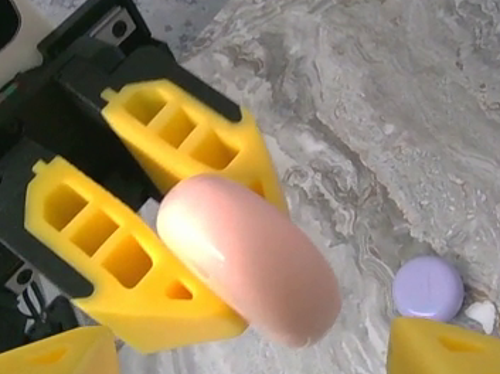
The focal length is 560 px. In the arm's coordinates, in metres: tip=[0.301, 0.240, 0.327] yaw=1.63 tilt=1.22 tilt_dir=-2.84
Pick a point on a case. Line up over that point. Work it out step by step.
Case: at (251, 257)
Where the gripper would land: below the picture
Error right in the picture ≈ -0.001 m
Error up in the picture ≈ 0.018 m
Picture right, in the arm's axes = (cos(yaw), sin(yaw)) = (cos(1.63), sin(1.63)) = (-0.059, 0.998)
Picture up, in the arm's axes = (-sin(yaw), cos(yaw)) = (-0.998, -0.059)
Move = error right × picture right + error up × picture up = -0.001 × (-0.059, 0.998) + 0.018 × (-0.998, -0.059) = (-0.018, -0.002) m
Goal = tip + move = (0.301, 0.240) + (-0.018, -0.002) = (0.283, 0.238) m
Length of the move = √((-0.018)² + (-0.002)²) = 0.018 m
Lined up already (within 0.02 m)? 0.018 < 0.02, so yes
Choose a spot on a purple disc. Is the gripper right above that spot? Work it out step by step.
Purple disc: at (428, 286)
Where the gripper would land: below the picture
Error right in the picture ≈ -0.044 m
Error up in the picture ≈ 0.130 m
Picture right, in the arm's axes = (cos(yaw), sin(yaw)) = (cos(1.63), sin(1.63)) = (-0.059, 0.998)
Picture up, in the arm's axes = (-sin(yaw), cos(yaw)) = (-0.998, -0.059)
Move = error right × picture right + error up × picture up = -0.044 × (-0.059, 0.998) + 0.130 × (-0.998, -0.059) = (-0.127, -0.052) m
Goal = tip + move = (0.301, 0.240) + (-0.127, -0.052) = (0.174, 0.188) m
Length of the move = √((-0.127)² + (-0.052)²) = 0.137 m
Lined up (within 0.02 m)? 0.137 ≥ 0.02, so no
